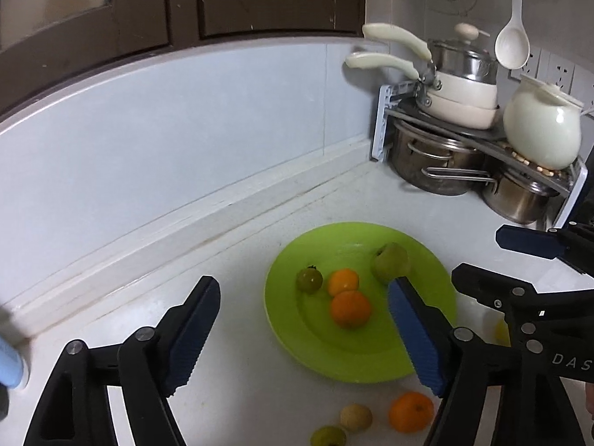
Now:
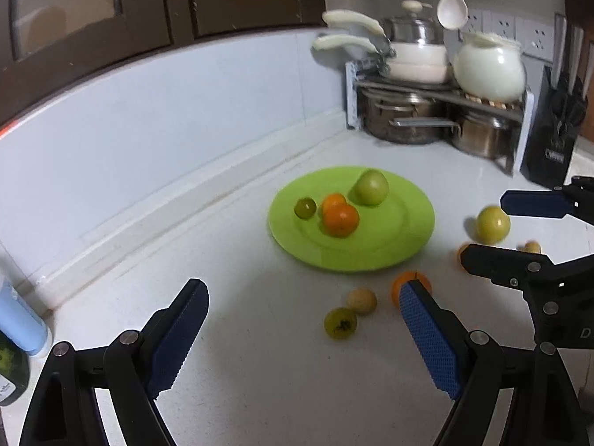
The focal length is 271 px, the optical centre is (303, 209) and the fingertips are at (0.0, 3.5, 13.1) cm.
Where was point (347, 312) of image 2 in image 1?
[337, 432]
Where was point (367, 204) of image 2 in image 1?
[382, 283]
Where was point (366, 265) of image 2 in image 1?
[367, 376]
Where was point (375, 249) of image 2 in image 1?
[382, 350]
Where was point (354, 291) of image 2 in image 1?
[348, 409]
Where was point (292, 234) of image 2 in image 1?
[289, 313]
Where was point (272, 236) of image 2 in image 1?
[266, 308]
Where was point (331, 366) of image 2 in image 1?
out of view
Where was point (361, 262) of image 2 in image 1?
[363, 370]
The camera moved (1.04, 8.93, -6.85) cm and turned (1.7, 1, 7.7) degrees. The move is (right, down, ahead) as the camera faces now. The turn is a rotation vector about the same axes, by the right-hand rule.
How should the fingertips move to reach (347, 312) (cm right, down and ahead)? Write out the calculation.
Same point in image 1: (337, 432)
Lens distortion: too large to triangulate
Depth by eye: about 22.6 cm
Right of the camera: about 3.8 cm
Down from the camera: about 9.1 cm
Offset = (right, down, depth) - fingertips = (3.8, 9.1, 22.6) - (0.0, 3.5, 13.1) = (3.8, 5.6, 9.5) cm
Between the fingers? no
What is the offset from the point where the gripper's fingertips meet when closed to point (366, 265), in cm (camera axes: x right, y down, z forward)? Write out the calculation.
Same point in image 1: (367, 376)
Lens distortion: too large to triangulate
Depth by eye: about 27.7 cm
Right of the camera: about 6.6 cm
Down from the camera: about 5.9 cm
Offset = (right, down, depth) - fingertips = (6.6, 5.9, 27.7) - (0.0, 3.5, 13.1) = (6.6, 2.4, 14.6) cm
Between the fingers? no
